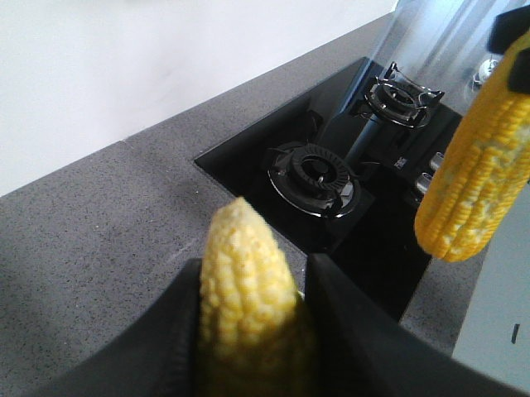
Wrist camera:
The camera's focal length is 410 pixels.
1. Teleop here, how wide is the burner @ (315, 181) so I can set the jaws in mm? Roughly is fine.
About 179 mm
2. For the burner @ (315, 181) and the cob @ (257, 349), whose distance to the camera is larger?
The burner
